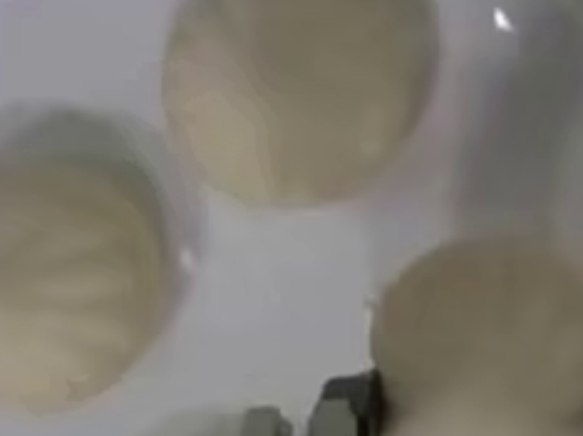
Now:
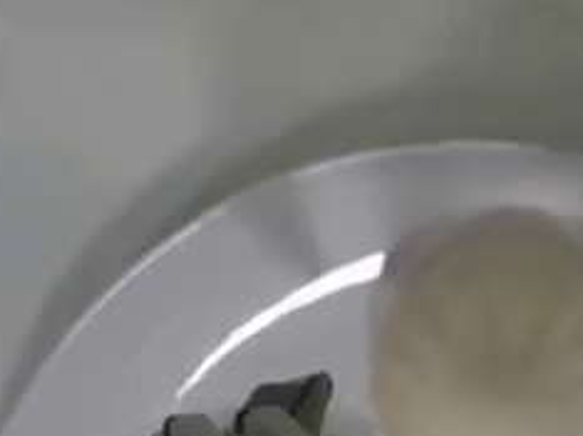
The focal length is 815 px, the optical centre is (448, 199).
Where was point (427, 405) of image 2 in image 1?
[192, 136]
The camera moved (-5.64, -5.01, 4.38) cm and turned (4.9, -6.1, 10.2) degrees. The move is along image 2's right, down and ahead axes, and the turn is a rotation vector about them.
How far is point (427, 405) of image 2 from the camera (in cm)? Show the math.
In image 1: (192, 136)
Lens distortion: small
With the camera's turn undone = (192, 136) rotated by (-4.9, 6.1, -10.2) degrees = (284, 244)
Parallax in y = 244 - 405 = -161 px
Pixels from centre = 244 - 199 = 45 px
Depth = (focal length × move down - pixels from centre × move ahead) / parallax = (815 × (-5.01) - 45 × 4.38) / (-161) = (-4083.15 - 197.1) / (-161) = -4280.25 / (-161) = 26.6 cm
